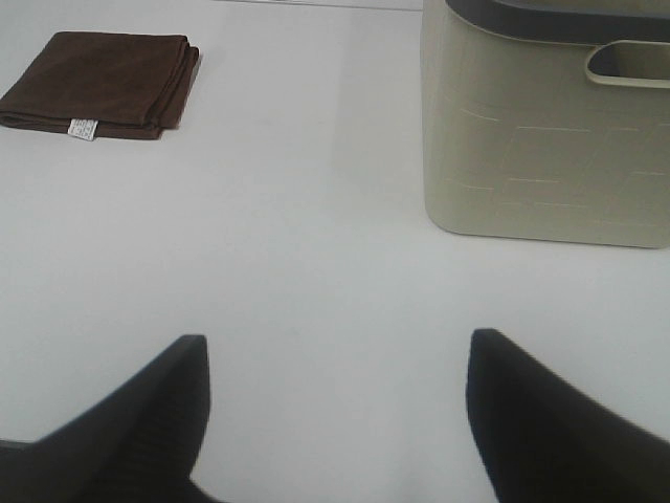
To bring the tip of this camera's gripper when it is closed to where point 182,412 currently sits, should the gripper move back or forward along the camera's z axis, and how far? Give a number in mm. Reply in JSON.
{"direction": "back", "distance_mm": 21}

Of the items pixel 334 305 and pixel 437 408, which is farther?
pixel 334 305

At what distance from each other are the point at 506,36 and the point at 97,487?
0.949ft

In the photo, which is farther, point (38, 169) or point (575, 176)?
point (38, 169)

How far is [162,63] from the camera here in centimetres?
57.2

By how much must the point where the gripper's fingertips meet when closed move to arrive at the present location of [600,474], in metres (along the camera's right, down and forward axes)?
(0.034, -0.001, -0.053)

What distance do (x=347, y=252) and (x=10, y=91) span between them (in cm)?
39.0

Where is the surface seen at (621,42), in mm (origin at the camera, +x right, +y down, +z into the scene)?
(152, -102, 282)

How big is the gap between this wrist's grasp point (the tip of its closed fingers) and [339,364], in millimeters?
265

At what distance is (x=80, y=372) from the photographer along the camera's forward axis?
373mm

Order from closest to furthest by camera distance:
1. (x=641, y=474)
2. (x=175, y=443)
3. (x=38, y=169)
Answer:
(x=641, y=474) → (x=175, y=443) → (x=38, y=169)

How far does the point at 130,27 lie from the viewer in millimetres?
658

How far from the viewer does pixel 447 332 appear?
39.5 centimetres

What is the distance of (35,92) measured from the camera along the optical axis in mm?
541

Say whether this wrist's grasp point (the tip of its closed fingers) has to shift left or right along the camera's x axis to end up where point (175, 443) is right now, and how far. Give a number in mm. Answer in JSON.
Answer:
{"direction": "left", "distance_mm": 29}

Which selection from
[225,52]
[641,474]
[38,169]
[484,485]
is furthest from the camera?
[225,52]

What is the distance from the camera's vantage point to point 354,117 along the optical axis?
0.55 meters

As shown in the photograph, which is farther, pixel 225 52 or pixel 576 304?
pixel 225 52

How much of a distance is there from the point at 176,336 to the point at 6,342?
0.12m

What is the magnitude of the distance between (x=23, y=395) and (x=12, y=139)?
282 millimetres

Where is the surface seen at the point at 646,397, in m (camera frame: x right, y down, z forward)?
(0.215, 0.113, 0.365)

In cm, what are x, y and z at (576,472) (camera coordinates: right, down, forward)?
(3.4, 3.3, 7.4)

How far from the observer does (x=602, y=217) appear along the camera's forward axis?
0.41 m

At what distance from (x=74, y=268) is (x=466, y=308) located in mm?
315

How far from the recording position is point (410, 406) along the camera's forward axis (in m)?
0.36

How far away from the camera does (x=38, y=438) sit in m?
0.34
